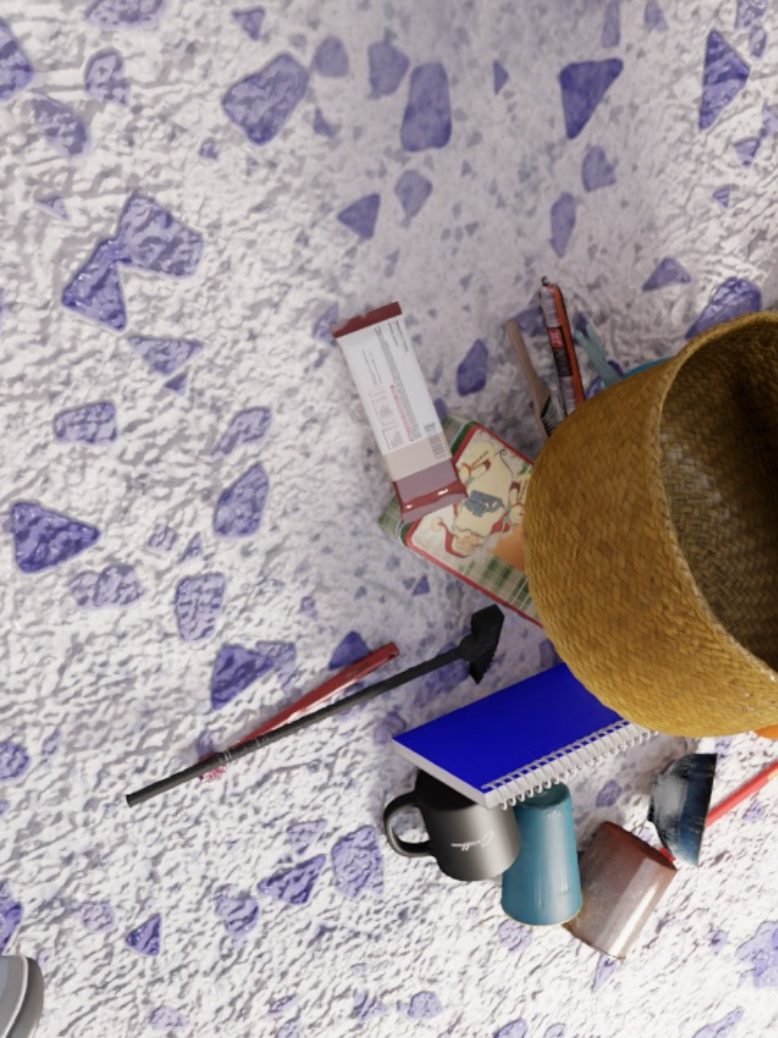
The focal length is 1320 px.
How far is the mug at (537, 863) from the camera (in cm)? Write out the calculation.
Edges: (535, 794), (545, 925)
True size ~ 12.3 cm
Size in pixels = sqrt((545 - 535)**2 + (925 - 794)**2) = 131 px
Depth = focal length * true size / size in pixels = 1320 * 12.3 / 131 = 123.9 cm
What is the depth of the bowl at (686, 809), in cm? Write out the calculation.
Edges: (695, 753), (676, 862)
True size ~ 11.1 cm
Size in pixels = sqrt((695 - 676)**2 + (862 - 753)**2) = 111 px
Depth = focal length * true size / size in pixels = 1320 * 11.1 / 111 = 132.0 cm
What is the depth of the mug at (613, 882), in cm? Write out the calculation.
Edges: (643, 840), (582, 942)
True size ~ 11.8 cm
Size in pixels = sqrt((643 - 582)**2 + (942 - 840)**2) = 119 px
Depth = focal length * true size / size in pixels = 1320 * 11.8 / 119 = 130.9 cm
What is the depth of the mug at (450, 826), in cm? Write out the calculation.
Edges: (388, 803), (515, 859)
True size ~ 12.2 cm
Size in pixels = sqrt((515 - 388)**2 + (859 - 803)**2) = 139 px
Depth = focal length * true size / size in pixels = 1320 * 12.2 / 139 = 115.9 cm
